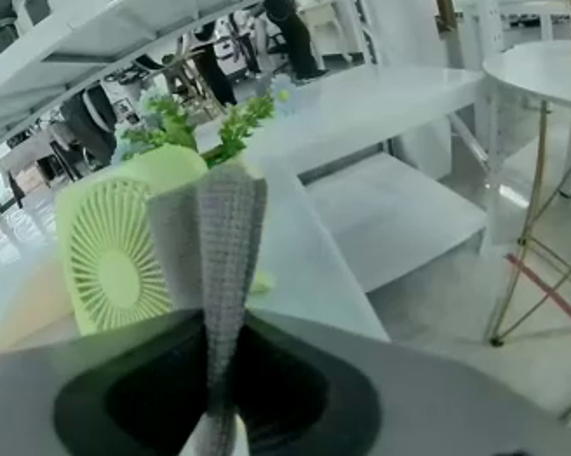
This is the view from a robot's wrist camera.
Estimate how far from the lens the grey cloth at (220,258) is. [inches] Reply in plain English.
Close to 3.6 inches.
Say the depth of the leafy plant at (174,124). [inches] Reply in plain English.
10.1 inches, roughly.
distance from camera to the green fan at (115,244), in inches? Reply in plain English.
About 5.1 inches.
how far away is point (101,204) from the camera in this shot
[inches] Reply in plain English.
Maybe 5.1 inches.
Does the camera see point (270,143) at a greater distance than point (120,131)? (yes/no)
yes
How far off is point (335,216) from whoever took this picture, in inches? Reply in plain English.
Somewhere near 40.2 inches.
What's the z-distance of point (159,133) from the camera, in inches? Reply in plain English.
It's roughly 10.2 inches from the lens.
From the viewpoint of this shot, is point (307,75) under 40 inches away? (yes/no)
no
